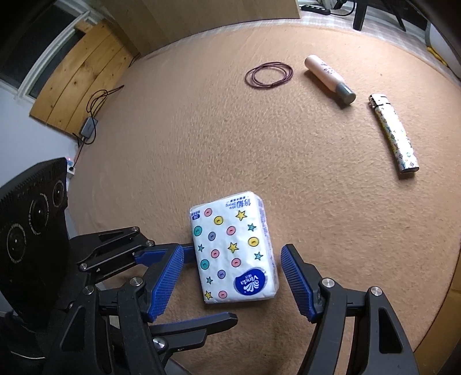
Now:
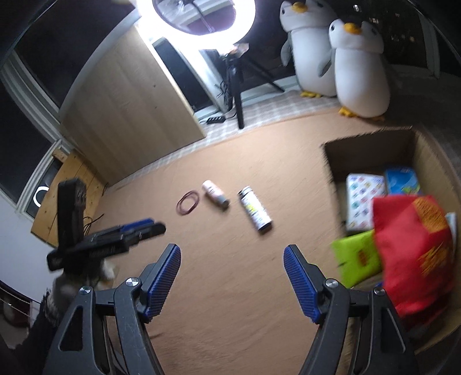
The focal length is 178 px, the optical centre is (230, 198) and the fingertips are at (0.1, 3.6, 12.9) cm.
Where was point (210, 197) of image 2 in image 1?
[321, 78]
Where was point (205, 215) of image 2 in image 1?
[302, 102]
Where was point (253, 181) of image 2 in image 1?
[387, 92]
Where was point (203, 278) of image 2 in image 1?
[285, 208]
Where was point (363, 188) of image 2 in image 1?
out of view
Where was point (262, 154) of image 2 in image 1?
[394, 71]
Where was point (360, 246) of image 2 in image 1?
out of view
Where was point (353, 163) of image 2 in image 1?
out of view
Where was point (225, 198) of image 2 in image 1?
[350, 90]
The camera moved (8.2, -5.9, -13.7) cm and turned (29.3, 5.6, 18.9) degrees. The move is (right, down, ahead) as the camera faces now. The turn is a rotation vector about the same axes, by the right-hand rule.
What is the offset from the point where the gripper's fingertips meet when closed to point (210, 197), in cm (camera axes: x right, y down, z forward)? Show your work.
Match in image 1: (321, 78)
Lens distortion: large, but it has little effect on this depth
With the camera's turn undone = (321, 78) rotated by (-29.3, -5.6, -18.9) degrees = (265, 169)
Parallax in x = 265 - 210 = 55 px
Pixels from centre = 265 - 230 = 35 px
Depth = (focal length × move right - pixels from centre × move ahead) / parallax = (178 × 8.2 - 35 × (-13.7)) / 55 = (1459.6 - (-479.5)) / 55 = 1939.1 / 55 = 35.3 cm
Right of the camera = (x - centre x) × depth / focal length = (210 - 230) × 35.3 / 178 = -4.0 cm
Down from the camera = (y - centre y) × depth / focal length = (197 - 198) × 35.3 / 178 = -0.2 cm
From the fingertips = (right, down, depth) - fingertips = (-4.0, -0.2, 35.3) - (0.1, 3.6, 12.9) = (-4.1, -3.8, 22.4) cm
Is that point where the fingertips would close? no
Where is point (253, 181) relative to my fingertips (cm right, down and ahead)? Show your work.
Match in image 1: (387, 92)
Lens distortion: too large to triangulate
Estimated depth ≈ 31.5 cm
Right of the camera ≈ 4.0 cm
Down from the camera ≈ -3.2 cm
From the fingertips = (right, down, depth) - fingertips = (4.0, -3.2, 31.5) - (0.1, 3.6, 12.9) = (3.9, -6.8, 18.6) cm
Is that point where the fingertips would close? no
